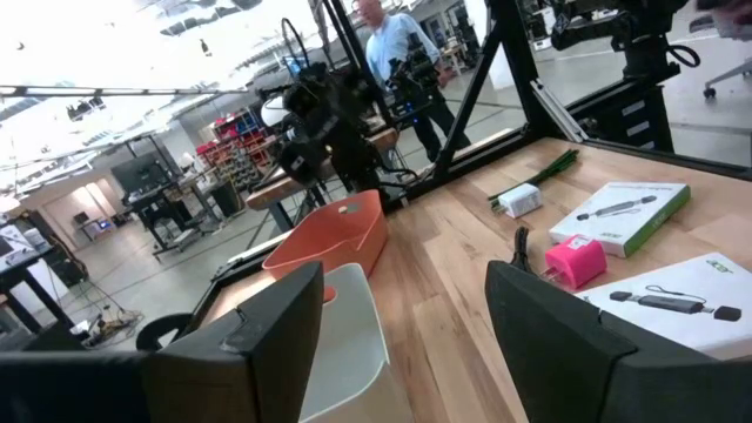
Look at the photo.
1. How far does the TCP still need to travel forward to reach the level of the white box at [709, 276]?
~153 millimeters
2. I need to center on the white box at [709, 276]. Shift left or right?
right
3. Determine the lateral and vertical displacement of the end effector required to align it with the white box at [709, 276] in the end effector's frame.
right: 236 millimeters; down: 84 millimeters
